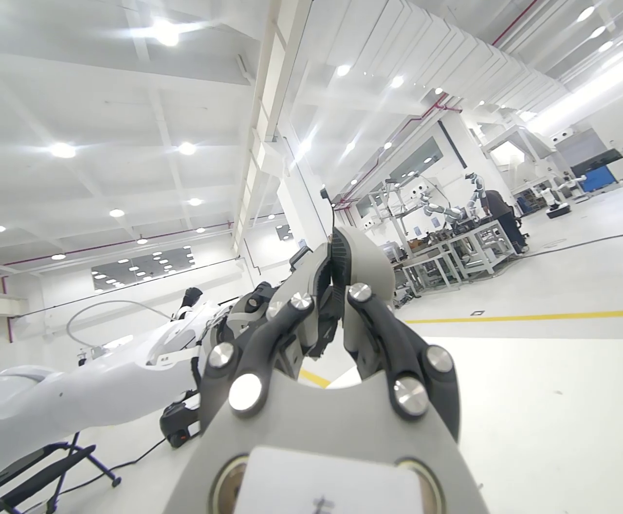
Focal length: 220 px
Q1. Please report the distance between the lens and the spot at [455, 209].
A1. It's roughly 3.743 m from the lens.

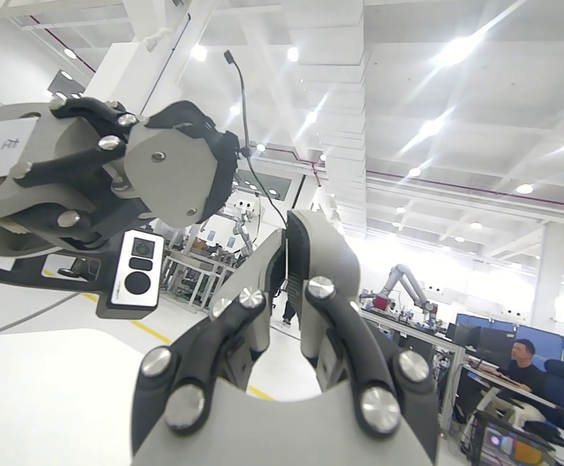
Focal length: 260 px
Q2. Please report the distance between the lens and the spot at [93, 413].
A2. It's roughly 0.446 m from the lens.

